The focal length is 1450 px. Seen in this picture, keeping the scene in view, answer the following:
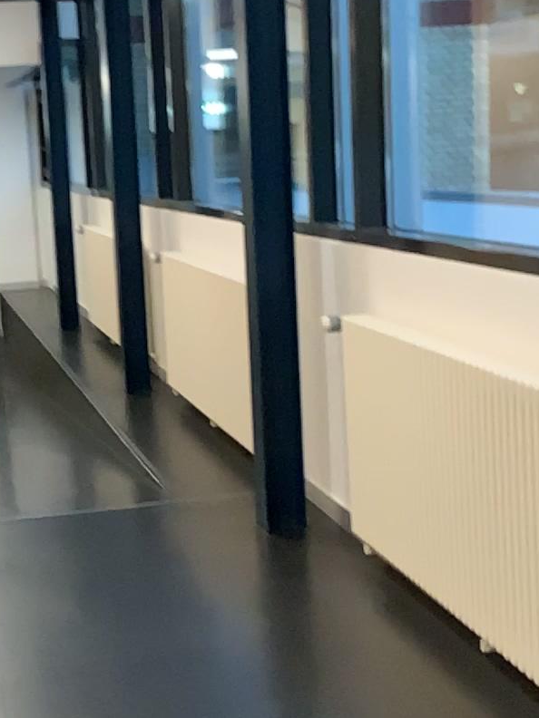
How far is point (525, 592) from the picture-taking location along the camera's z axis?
352 centimetres

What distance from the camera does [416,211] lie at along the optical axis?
488 cm

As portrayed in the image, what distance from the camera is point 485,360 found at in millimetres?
3655

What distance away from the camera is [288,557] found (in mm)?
4874

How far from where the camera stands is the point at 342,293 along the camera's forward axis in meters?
4.97

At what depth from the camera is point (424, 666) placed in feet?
12.8
